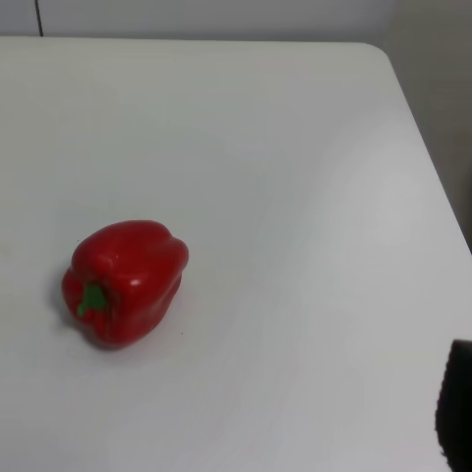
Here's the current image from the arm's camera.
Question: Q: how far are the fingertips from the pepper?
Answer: 10.1 inches

